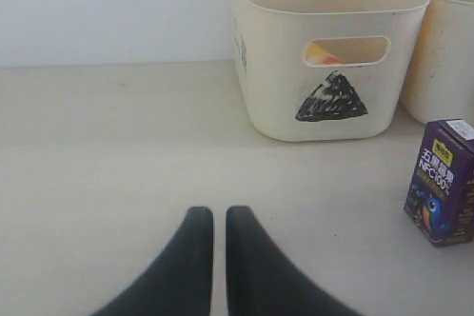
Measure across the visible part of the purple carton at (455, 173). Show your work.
True size ≈ 9.8 cm
Opposite edges: (436, 245), (469, 124)
Size in the image = √((469 - 436)² + (245 - 124)²) = 125 px
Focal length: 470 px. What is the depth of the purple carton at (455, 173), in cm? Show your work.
Distance from the camera = focal length · true size / size in the image = 470 · 9.8 / 125 = 36.8 cm
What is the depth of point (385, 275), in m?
0.35
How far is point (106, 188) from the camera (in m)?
0.44
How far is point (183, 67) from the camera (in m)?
0.68
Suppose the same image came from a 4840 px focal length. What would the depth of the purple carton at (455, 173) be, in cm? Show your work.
Distance from the camera = focal length · true size / size in the image = 4840 · 9.8 / 125 = 379.5 cm
